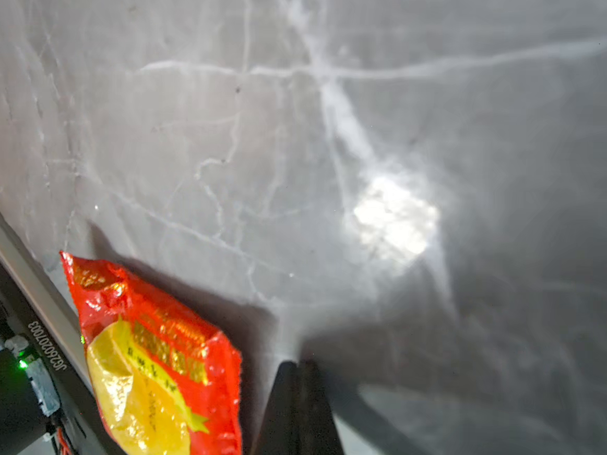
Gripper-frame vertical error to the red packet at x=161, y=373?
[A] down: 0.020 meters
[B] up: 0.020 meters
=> [A]
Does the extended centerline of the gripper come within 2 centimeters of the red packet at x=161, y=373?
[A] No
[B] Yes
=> [A]
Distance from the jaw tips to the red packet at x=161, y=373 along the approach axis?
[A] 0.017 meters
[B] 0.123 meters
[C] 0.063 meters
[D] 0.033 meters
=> [A]
